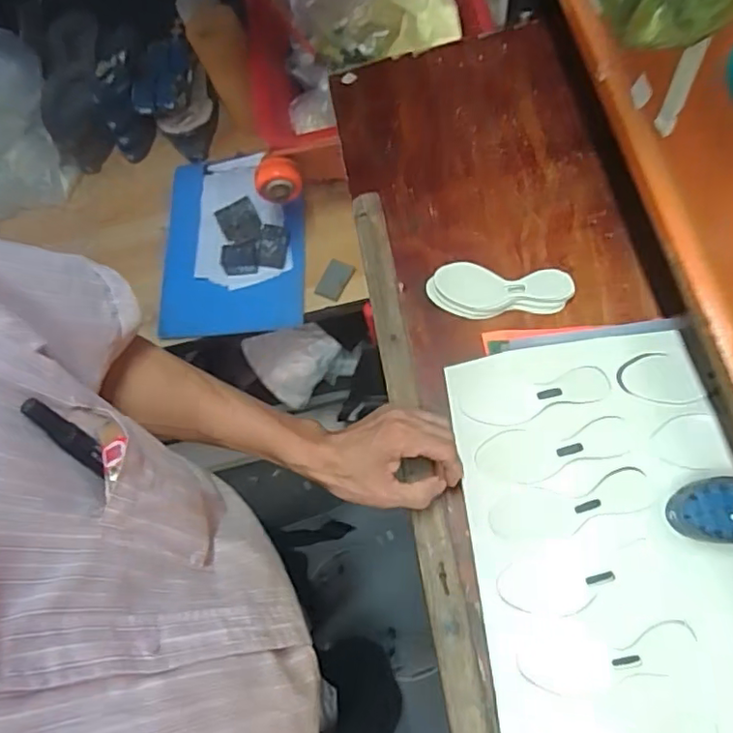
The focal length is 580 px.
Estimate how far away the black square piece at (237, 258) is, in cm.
89.9
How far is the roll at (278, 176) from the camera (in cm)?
77.3
